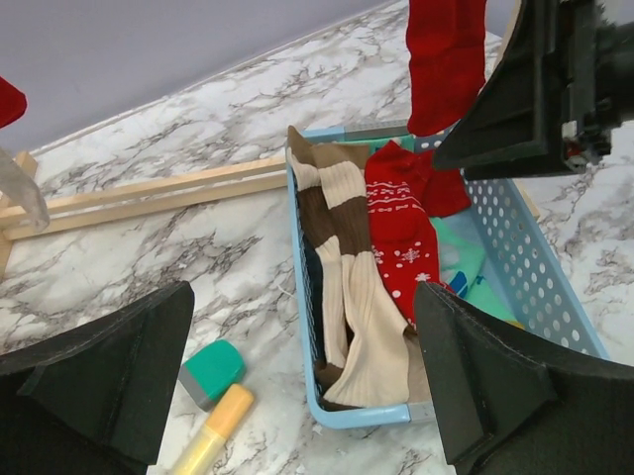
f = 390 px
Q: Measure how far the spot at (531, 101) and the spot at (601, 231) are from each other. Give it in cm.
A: 27.3
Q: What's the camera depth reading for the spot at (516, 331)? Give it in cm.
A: 9.4
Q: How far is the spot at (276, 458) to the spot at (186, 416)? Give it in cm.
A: 8.8
